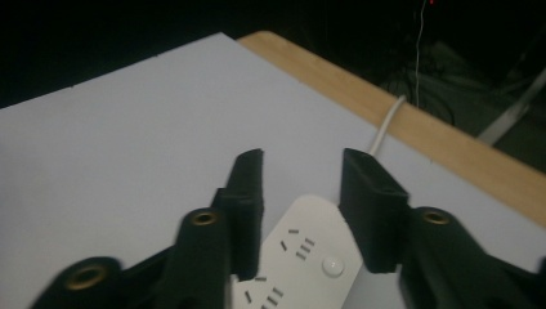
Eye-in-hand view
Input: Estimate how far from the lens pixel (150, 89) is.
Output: 37.8 cm.
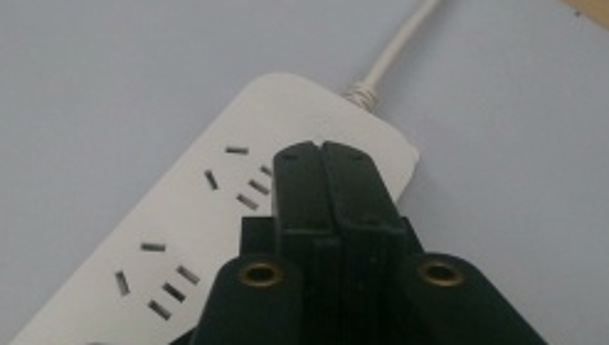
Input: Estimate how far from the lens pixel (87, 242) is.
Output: 18.8 cm.
